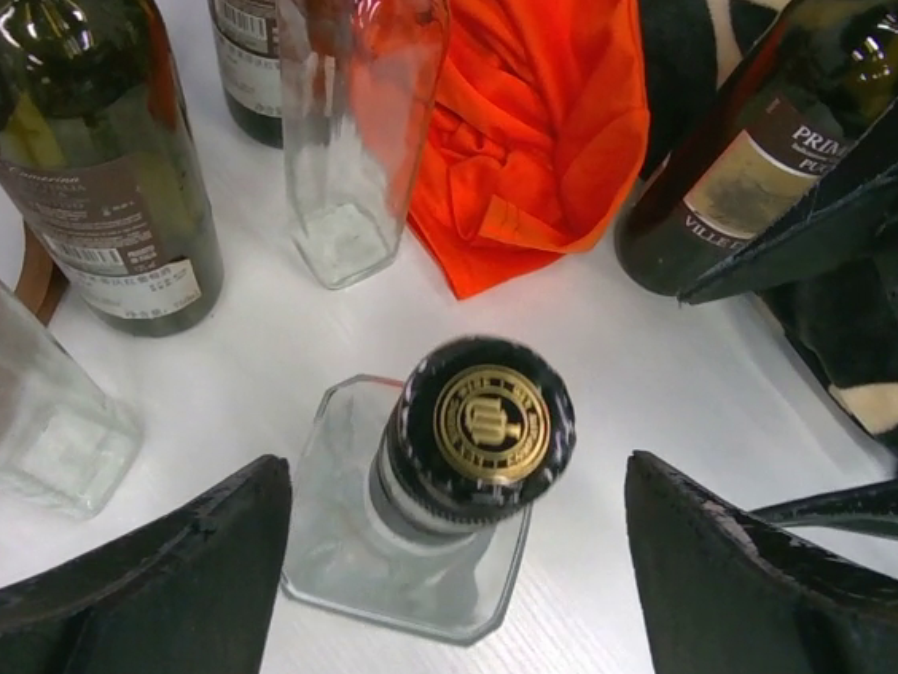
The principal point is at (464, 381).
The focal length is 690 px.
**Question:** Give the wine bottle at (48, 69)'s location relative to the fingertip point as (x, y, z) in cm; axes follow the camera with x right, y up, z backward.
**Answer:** -12.3, 11.2, -5.5

